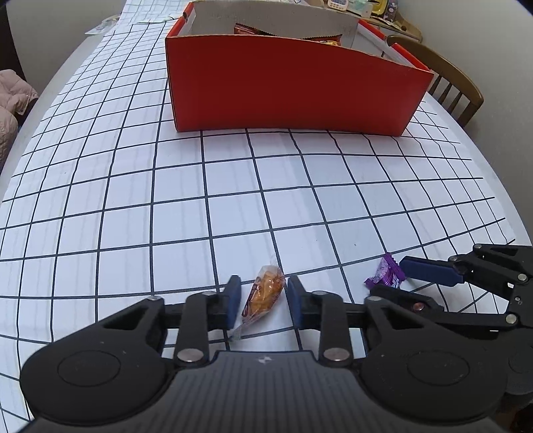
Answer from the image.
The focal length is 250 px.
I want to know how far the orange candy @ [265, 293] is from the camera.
5.9 inches.
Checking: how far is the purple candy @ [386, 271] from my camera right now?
7.1 inches.
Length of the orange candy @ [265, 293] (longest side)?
1.9 inches.
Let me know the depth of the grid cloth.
7.9 inches.
